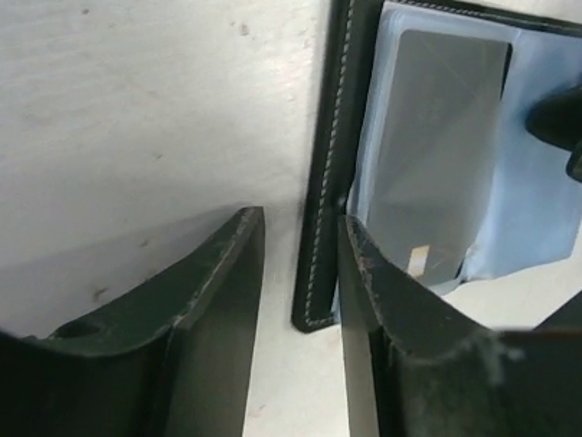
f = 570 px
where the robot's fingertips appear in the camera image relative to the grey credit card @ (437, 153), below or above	below
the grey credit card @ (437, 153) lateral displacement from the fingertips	4.2 cm to the right
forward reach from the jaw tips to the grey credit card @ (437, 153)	3.2 cm
